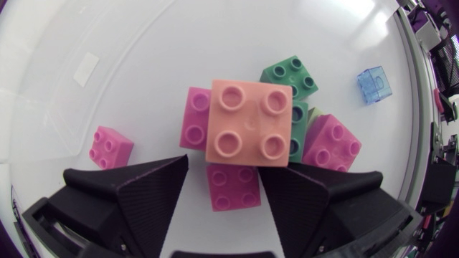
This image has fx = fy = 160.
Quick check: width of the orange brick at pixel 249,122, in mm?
31 millimetres
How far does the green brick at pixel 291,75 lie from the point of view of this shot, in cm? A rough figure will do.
10 centimetres
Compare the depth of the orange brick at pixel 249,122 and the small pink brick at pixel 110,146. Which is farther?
The small pink brick
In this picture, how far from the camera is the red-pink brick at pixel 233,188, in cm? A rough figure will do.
9 centimetres
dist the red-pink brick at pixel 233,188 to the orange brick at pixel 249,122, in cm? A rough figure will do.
5 centimetres
